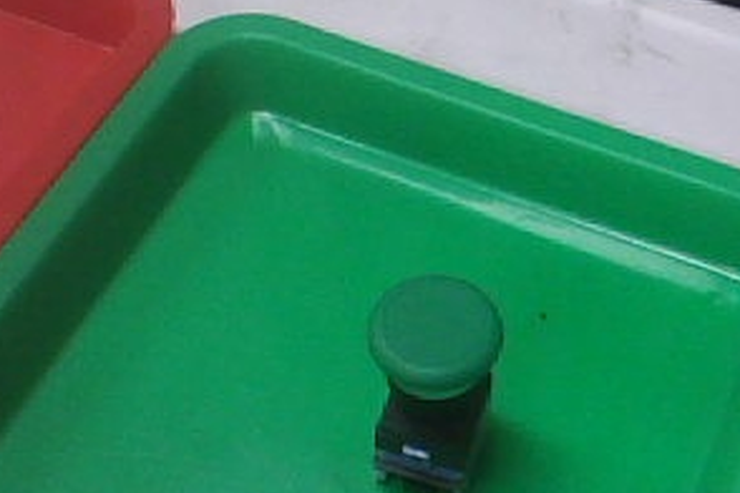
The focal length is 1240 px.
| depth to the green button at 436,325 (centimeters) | 34.1 |
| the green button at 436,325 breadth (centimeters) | 3.6 |
